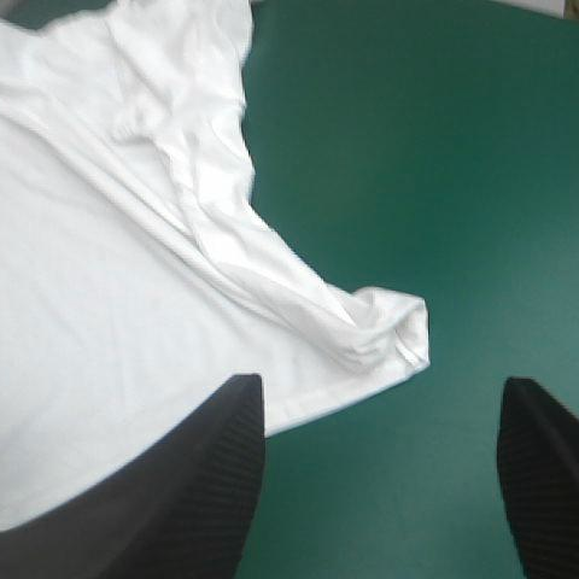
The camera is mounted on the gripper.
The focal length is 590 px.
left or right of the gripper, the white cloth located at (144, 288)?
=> left
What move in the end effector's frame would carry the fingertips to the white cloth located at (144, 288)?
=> 20.2 cm to the left, 13.3 cm down, 37.2 cm forward
